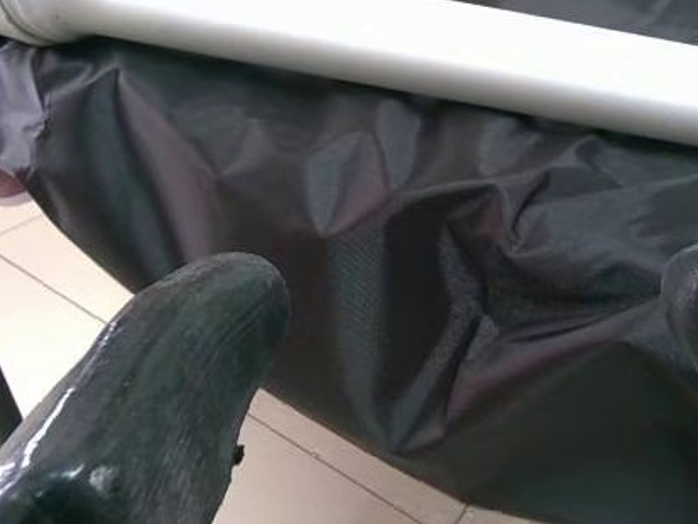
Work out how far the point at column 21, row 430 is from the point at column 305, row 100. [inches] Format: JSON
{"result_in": 6.8}

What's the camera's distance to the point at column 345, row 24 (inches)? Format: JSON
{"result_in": 8.4}

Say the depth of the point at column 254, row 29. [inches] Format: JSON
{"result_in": 8.7}

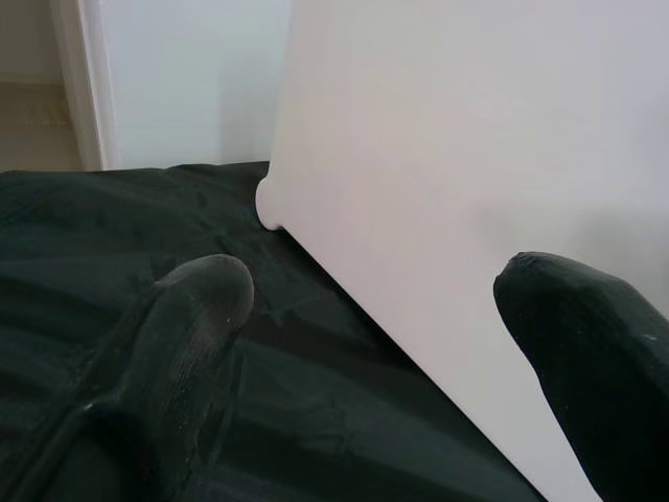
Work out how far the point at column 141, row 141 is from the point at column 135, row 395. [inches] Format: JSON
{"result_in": 20.5}

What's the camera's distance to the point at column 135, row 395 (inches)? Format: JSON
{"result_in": 2.3}

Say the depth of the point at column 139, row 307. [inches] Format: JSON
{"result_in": 2.7}

